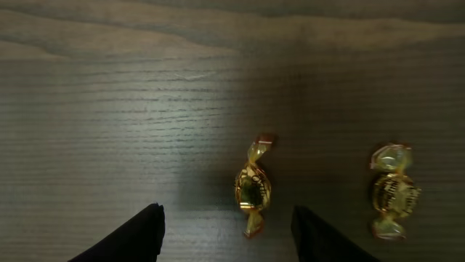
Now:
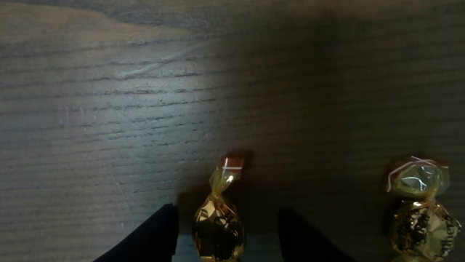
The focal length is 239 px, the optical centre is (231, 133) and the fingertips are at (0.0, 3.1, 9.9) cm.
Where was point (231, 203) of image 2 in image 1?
[262, 169]
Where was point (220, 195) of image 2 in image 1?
[254, 162]
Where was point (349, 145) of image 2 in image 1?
[344, 133]
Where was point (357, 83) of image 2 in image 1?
[350, 91]
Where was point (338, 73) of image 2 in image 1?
[338, 84]
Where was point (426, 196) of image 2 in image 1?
[397, 170]
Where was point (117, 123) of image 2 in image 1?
[184, 110]
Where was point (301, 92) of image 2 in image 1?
[313, 96]
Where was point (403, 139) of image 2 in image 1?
[382, 131]
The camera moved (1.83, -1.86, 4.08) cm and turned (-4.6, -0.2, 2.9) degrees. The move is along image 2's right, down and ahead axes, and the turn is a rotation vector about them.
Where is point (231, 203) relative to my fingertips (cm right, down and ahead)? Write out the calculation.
In image 1: (262, 169)
Lens distortion: small
Corrected for the turn = (262, 169) rotated by (4.6, 0.2, -2.9) degrees = (264, 148)
Parallax in y = 148 - 203 = -55 px
Pixels from centre = 148 - 133 = 15 px
Depth = (focal length * move down - pixels from centre * move ahead) / parallax = (239 * (-1.86) - 15 * 4.08) / (-55) = (-444.54 - 61.2) / (-55) = -505.74 / (-55) = 9.2 cm
Right of the camera = (x - centre x) * depth / focal length = (231 - 231) * 9.2 / 239 = 0.0 cm
Down from the camera = (y - centre y) * depth / focal length = (203 - 133) * 9.2 / 239 = 2.7 cm
From the fingertips = (right, down, depth) - fingertips = (0.0, 2.7, 9.2) - (0.0, 3.1, 9.9) = (0.0, -0.4, -0.7) cm
Is that point where the fingertips would close? yes
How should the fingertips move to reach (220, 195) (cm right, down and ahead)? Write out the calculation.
In image 1: (254, 162)
Lens distortion: small
Corrected for the turn = (254, 162) rotated by (4.6, 0.2, -2.9) degrees = (256, 141)
Parallax in y = 141 - 195 = -54 px
Pixels from centre = 141 - 133 = 8 px
Depth = (focal length * move down - pixels from centre * move ahead) / parallax = (239 * (-1.86) - 8 * 4.08) / (-54) = (-444.54 - 32.64) / (-54) = -477.18 / (-54) = 8.8 cm
Right of the camera = (x - centre x) * depth / focal length = (220 - 231) * 8.8 / 239 = -0.4 cm
Down from the camera = (y - centre y) * depth / focal length = (195 - 133) * 8.8 / 239 = 2.3 cm
From the fingertips = (right, down, depth) - fingertips = (-0.4, 2.3, 8.8) - (0.0, 3.1, 9.9) = (-0.4, -0.8, -1.1) cm
Is that point where the fingertips would close? maybe
